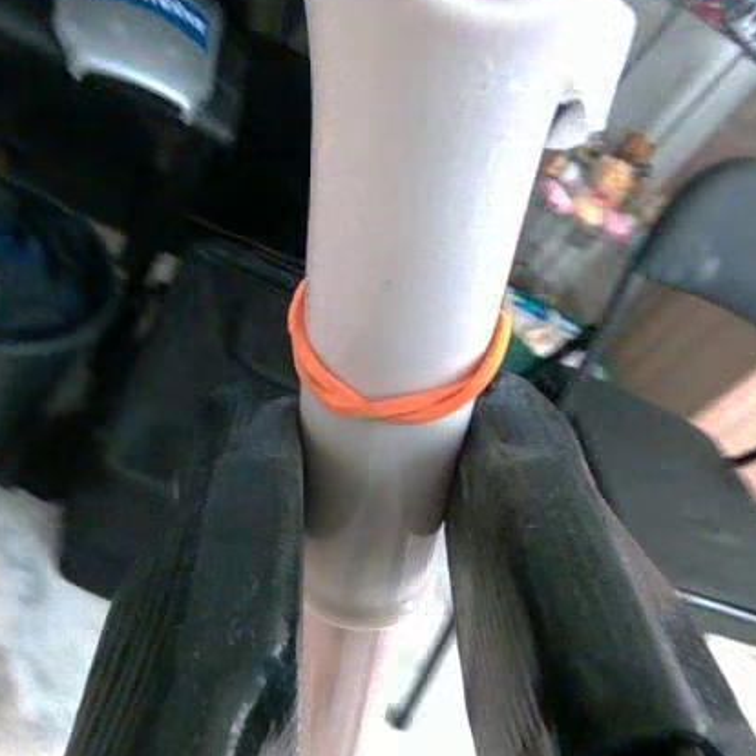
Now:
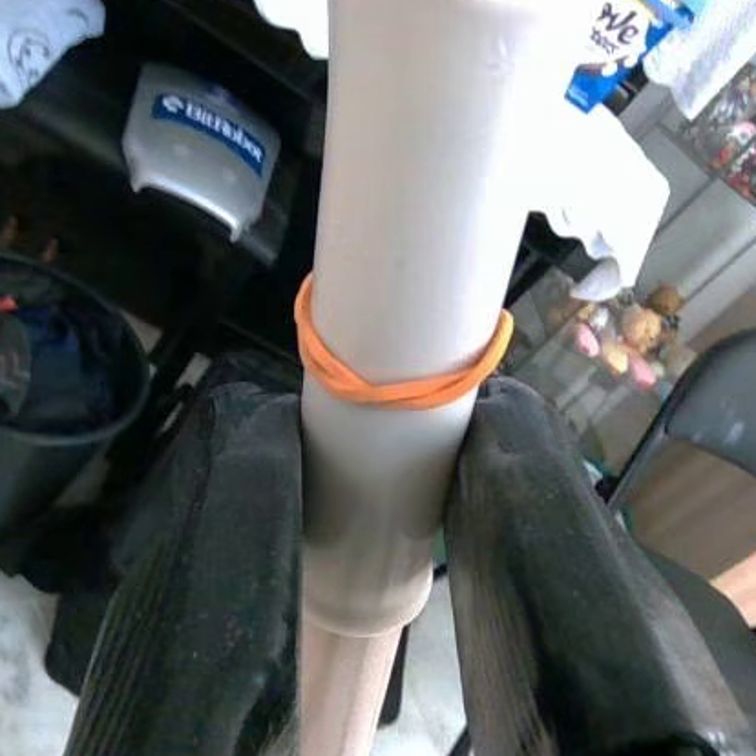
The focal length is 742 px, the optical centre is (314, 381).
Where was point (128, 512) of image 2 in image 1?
[116, 412]
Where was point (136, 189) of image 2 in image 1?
[77, 77]
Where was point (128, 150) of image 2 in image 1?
[62, 35]
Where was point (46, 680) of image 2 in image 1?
[61, 582]
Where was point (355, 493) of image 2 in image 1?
on the gripper
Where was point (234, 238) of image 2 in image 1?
[187, 120]
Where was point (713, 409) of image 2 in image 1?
[688, 250]
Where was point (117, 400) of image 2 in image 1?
[88, 303]
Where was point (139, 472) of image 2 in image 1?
[122, 373]
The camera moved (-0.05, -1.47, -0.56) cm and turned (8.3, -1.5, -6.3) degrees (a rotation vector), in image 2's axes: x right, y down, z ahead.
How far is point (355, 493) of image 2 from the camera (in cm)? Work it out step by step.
Match in image 1: it moves with the camera, so can't triangulate
Estimated depth ≈ 8.7 cm
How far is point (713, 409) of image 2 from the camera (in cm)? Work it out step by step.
Match in image 1: (688, 250)
Lens distortion: small
With the camera's turn undone = (688, 250) rotated by (-8.3, 1.5, 6.3) degrees = (715, 400)
Disparity in y = 400 − 409 = -9 px, too small to triangulate
Estimated depth ≈ 92.7 cm
